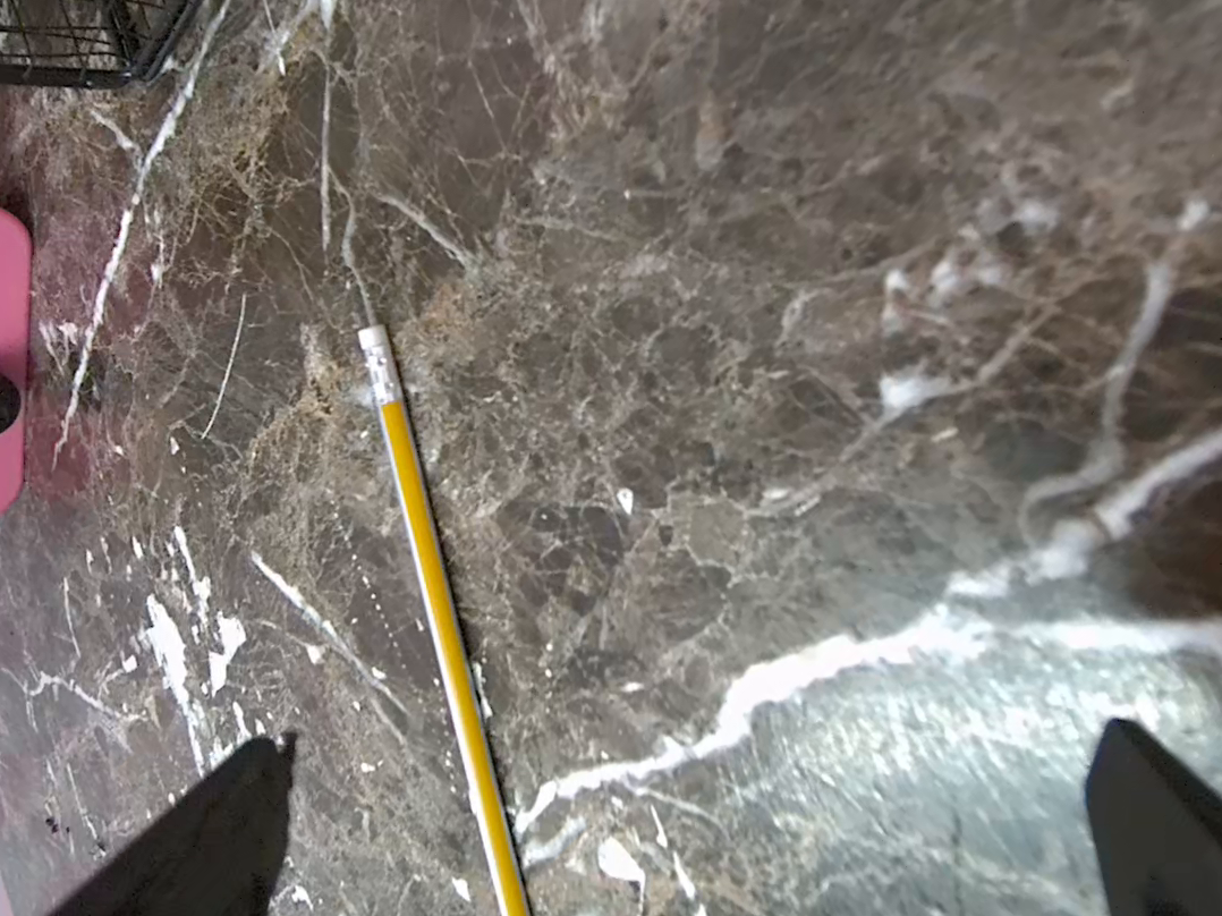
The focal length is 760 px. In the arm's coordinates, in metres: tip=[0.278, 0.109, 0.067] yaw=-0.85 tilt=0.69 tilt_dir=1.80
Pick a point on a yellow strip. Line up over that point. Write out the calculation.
Yellow strip: at (488, 802)
Where the gripper would land: (860, 601)
Gap right in the picture ≈ -0.100 m
Gap up in the picture ≈ -0.084 m
Picture right, in the arm's axes = (cos(yaw), sin(yaw)) = (cos(-0.85), sin(-0.85)) = (0.660, -0.751)
Picture up, in the arm's axes = (-sin(yaw), cos(yaw)) = (0.751, 0.660)
Move = gap right · picture right + gap up · picture up = -0.100 · (0.660, -0.751) + (-0.084) · (0.751, 0.660) = (-0.129, 0.020) m
New position = tip + move = (0.278, 0.109) + (-0.129, 0.020) = (0.149, 0.129) m
Distance to move = √((-0.129)² + 0.020²) = 0.131 m
Lined up before the move (within 0.02 m)? 0.131 ≥ 0.02, so no
